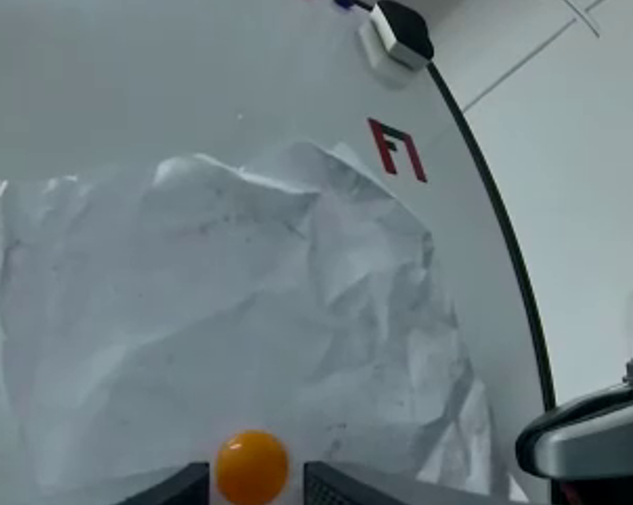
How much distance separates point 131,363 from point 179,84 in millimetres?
175

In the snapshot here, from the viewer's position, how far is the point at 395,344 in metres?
0.156

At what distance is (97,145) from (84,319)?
0.313 feet

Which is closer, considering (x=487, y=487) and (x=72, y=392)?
(x=72, y=392)

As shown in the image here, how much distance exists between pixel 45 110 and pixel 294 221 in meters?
0.153

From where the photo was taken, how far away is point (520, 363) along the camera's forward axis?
24.0cm

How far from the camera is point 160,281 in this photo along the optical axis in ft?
0.397

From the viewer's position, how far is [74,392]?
8.5cm

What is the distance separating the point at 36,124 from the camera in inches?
5.04

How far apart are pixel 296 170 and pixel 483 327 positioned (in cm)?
17.7

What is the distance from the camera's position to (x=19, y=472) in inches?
2.56

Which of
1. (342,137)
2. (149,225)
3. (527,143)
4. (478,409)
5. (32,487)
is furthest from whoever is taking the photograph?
(527,143)

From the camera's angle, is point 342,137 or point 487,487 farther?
point 342,137

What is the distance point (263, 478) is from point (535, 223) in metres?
1.123

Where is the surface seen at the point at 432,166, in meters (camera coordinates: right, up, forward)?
(0.106, 0.079, 0.289)

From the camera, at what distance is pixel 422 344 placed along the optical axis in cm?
16.1

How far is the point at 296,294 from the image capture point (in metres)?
0.148

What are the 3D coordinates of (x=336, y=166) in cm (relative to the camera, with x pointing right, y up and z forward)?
(1.1, 4.7, 17.6)

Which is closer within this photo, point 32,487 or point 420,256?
point 32,487

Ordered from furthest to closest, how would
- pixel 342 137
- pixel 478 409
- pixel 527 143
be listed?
pixel 527 143 > pixel 342 137 > pixel 478 409

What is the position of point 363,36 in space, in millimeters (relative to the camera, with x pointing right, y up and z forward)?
(63, 264, 366)

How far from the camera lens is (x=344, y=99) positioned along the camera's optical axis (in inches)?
10.49

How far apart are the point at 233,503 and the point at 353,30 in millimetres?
459
